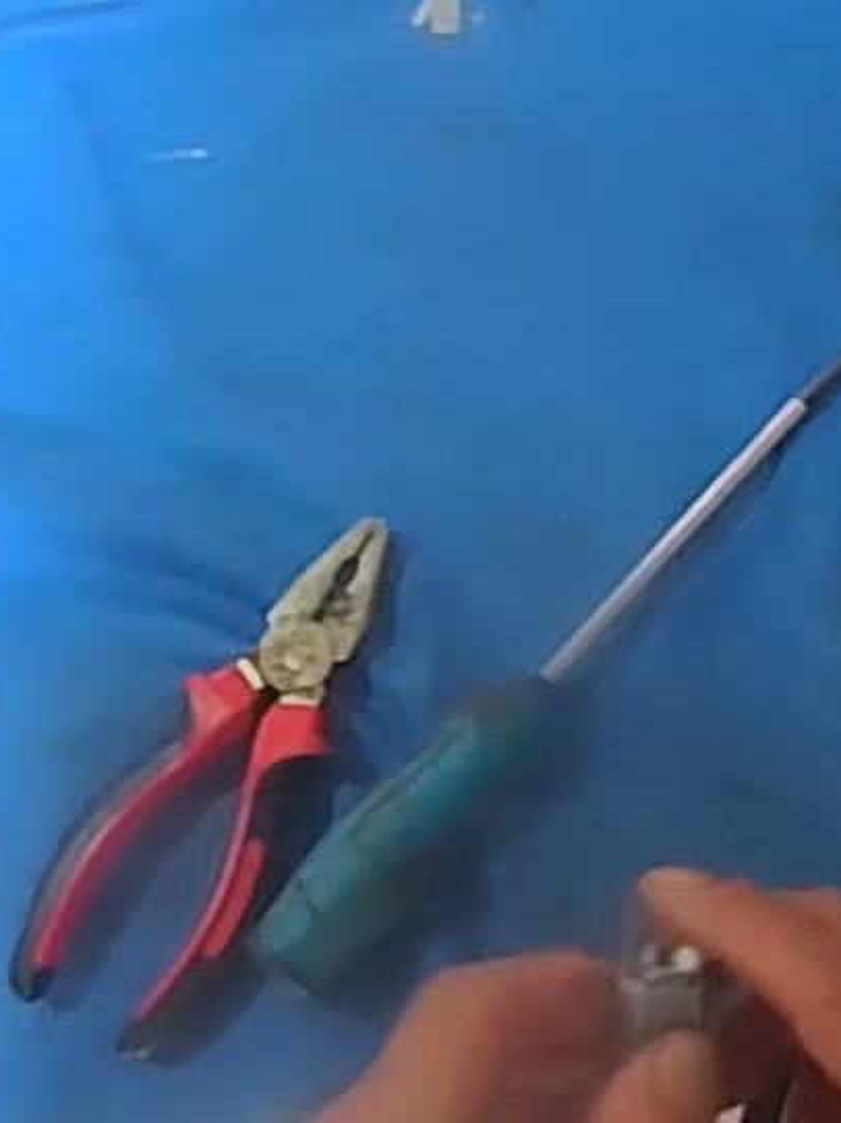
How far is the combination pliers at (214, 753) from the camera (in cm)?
45.1
